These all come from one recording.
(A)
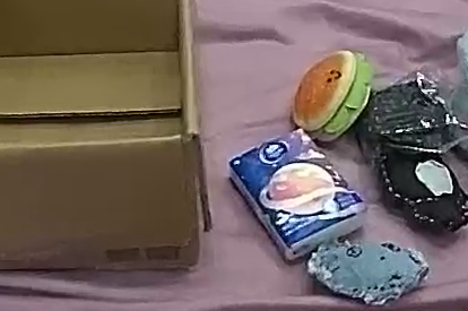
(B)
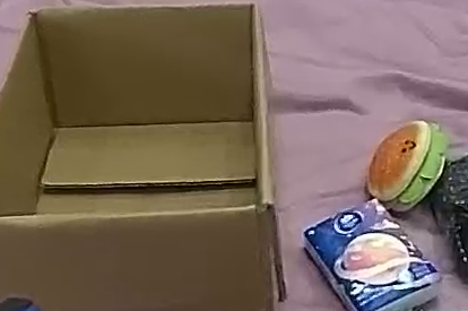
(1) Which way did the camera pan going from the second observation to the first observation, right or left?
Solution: right
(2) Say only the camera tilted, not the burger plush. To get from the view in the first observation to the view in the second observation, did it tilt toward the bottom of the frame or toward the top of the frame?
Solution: toward the top of the frame
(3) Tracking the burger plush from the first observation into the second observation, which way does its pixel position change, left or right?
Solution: right
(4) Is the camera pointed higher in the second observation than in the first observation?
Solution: yes
